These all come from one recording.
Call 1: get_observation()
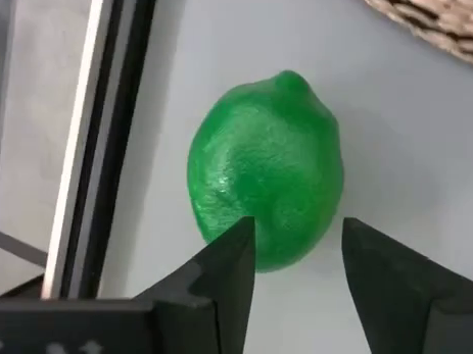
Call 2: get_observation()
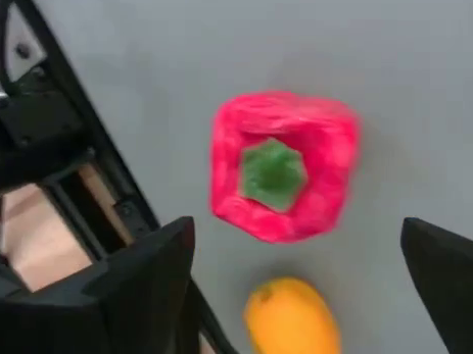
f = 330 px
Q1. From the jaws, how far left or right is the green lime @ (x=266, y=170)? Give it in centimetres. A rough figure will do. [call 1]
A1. Left 1 centimeter.

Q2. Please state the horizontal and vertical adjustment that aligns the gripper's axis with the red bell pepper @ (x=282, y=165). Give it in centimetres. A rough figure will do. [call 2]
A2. Left 0 centimeters, up 1 centimeter.

